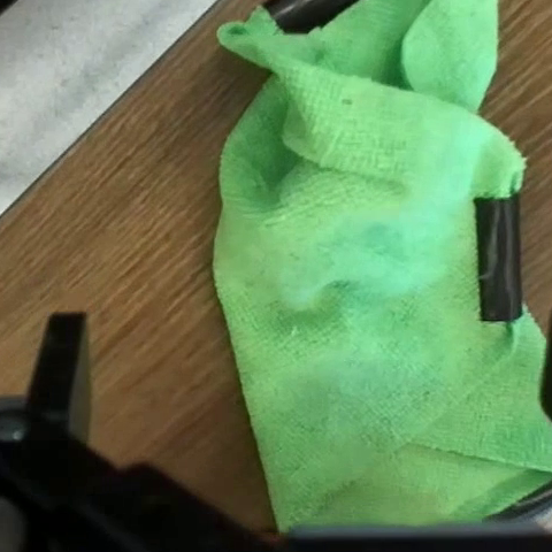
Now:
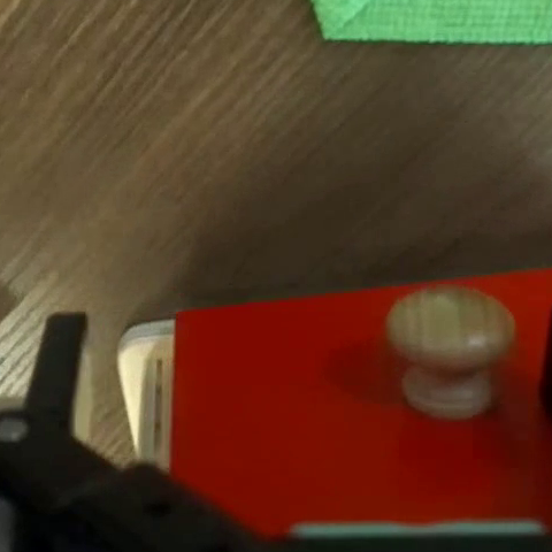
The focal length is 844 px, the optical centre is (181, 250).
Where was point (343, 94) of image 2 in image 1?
hidden
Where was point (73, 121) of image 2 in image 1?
hidden
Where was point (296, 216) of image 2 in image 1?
out of view
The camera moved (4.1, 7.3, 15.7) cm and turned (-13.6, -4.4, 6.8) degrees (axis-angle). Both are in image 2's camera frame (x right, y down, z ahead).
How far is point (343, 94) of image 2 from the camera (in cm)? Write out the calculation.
Same point in image 1: hidden, so can't triangulate
Depth by eye ≈ 20.1 cm
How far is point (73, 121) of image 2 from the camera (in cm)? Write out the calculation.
Same point in image 1: hidden, so can't triangulate
Depth by eye ≈ 20.7 cm
